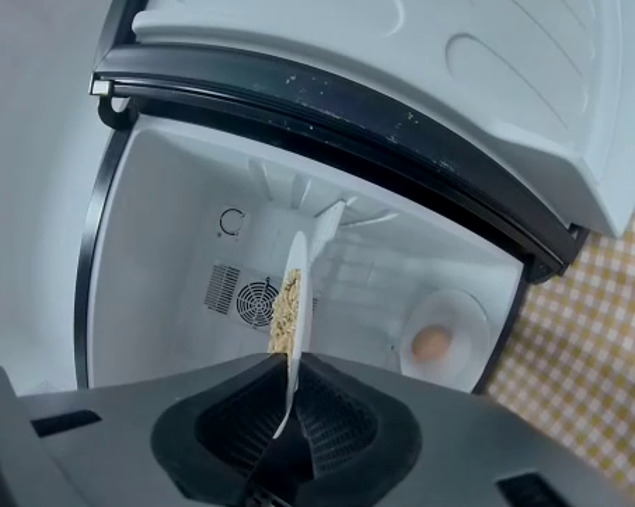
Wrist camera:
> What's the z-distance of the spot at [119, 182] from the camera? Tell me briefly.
About 13.1 cm from the camera.
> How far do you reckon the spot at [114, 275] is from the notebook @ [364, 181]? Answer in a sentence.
I can't tell, because I don't see any notebook.
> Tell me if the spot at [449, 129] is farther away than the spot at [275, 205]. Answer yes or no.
No
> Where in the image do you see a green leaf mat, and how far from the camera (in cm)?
I can't answer that: there isn't a green leaf mat in the photo.
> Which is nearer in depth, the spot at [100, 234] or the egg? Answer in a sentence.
It's the spot at [100, 234].
